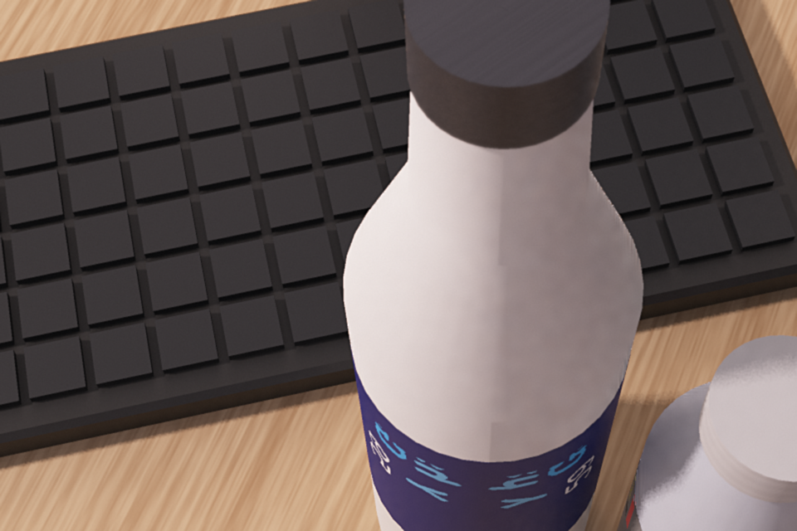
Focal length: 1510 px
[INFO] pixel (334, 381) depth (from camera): 0.438 m
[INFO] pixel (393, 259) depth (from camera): 0.277 m
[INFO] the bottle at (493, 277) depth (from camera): 0.263 m
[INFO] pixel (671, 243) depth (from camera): 0.445 m
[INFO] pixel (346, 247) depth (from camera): 0.444 m
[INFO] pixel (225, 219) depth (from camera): 0.450 m
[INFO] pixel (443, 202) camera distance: 0.250 m
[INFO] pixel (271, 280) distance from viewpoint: 0.441 m
